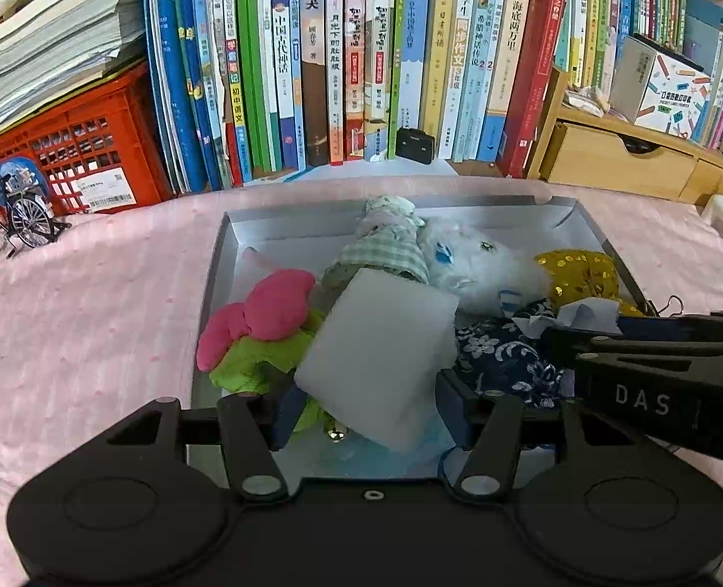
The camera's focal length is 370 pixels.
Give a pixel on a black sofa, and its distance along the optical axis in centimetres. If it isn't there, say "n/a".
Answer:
n/a
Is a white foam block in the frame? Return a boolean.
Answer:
true
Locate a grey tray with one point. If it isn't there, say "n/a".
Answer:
x=275, y=228
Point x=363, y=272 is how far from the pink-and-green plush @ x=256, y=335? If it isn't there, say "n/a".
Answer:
approximately 5.5 cm
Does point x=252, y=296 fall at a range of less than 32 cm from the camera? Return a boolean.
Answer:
true
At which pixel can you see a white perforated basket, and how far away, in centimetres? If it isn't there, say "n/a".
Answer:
n/a
